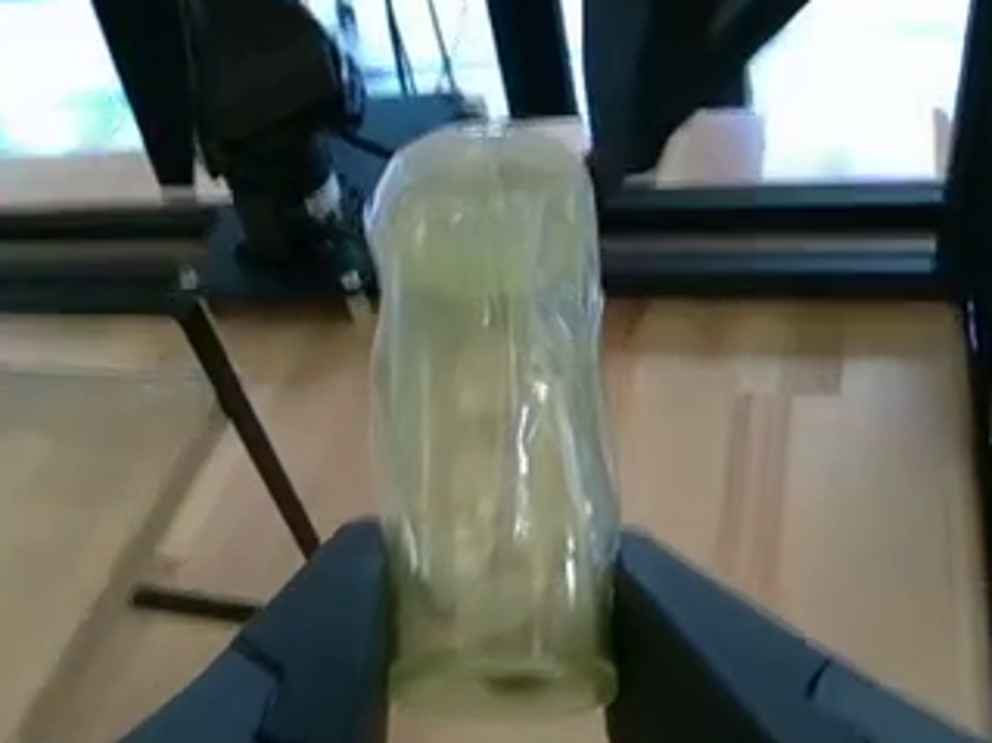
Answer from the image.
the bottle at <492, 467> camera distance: 10 centimeters.
